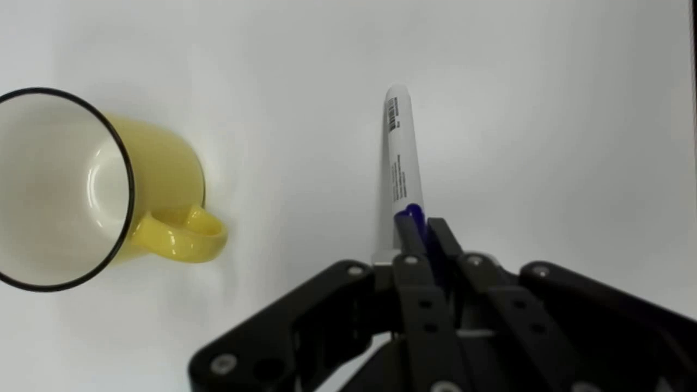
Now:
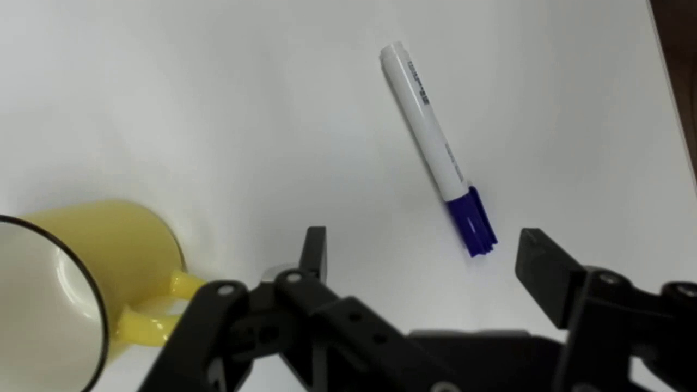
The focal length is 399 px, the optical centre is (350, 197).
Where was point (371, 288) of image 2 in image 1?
hidden
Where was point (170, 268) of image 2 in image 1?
[191, 200]
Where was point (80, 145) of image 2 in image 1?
[147, 69]
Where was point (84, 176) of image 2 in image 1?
[140, 98]
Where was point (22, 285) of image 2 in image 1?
[56, 172]
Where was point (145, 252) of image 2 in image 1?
[177, 176]
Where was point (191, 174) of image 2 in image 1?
[237, 125]
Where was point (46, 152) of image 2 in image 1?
[114, 66]
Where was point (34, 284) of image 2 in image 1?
[65, 177]
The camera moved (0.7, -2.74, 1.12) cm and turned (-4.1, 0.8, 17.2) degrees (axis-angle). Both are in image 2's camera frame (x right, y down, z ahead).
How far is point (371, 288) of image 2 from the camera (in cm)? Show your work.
Match in image 1: hidden, so can't triangulate
Estimated depth: about 25.7 cm
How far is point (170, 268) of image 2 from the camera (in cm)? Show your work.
Match in image 1: (191, 200)
Lens distortion: small
With the camera's turn undone = (191, 200) rotated by (4.1, -0.8, -17.2) degrees = (189, 220)
Disparity in y = 220 - 268 = -48 px
Pixels from centre = 220 - 197 = 23 px
Depth = (focal length * move down - pixels from centre * move ahead) / disparity = (399 * (-2.74) - 23 * 1.12) / (-48) = (-1093.26 - 25.76) / (-48) = -1119.02 / (-48) = 23.3 cm
